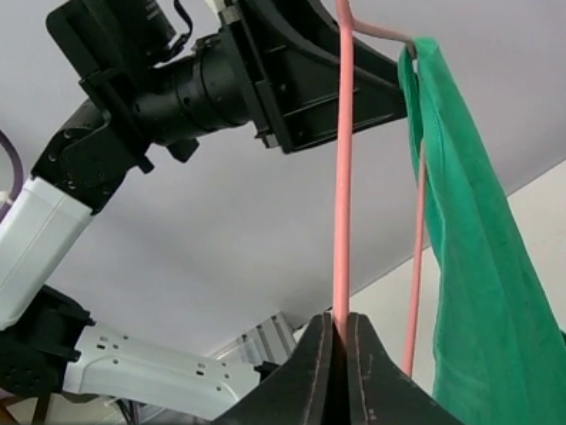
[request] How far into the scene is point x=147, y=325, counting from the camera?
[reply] 91.1 cm
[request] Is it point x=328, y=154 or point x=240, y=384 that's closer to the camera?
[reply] point x=240, y=384
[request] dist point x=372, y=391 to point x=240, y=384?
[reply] 53.9 cm
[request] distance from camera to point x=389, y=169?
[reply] 90.8 cm
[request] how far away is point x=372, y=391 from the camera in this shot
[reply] 8.8 cm
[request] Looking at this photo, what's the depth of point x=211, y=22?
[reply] 75.4 cm
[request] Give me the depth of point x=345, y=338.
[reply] 12.2 cm
